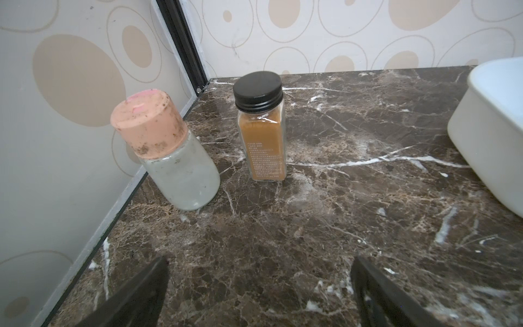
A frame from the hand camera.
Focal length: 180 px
- To centre the pink-capped jar near (175, 158) in the next shot, should the wrist yaw right or left?
- Left
- Relative to the pink-capped jar near (175, 158), is the camera's pointing error a rightward one?
- Yes
